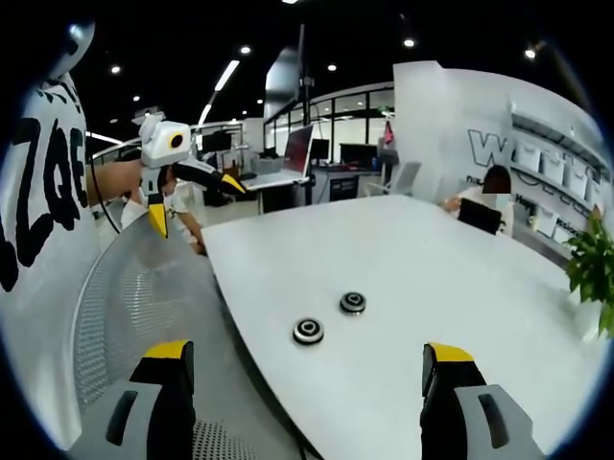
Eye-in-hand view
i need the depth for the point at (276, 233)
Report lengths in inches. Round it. about 23 inches
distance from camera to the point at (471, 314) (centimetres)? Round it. about 28 centimetres
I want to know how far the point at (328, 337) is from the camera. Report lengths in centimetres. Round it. about 27 centimetres
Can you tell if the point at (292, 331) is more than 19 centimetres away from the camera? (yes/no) yes
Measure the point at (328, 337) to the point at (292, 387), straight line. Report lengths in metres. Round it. about 0.09 metres
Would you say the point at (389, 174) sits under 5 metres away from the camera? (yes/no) yes
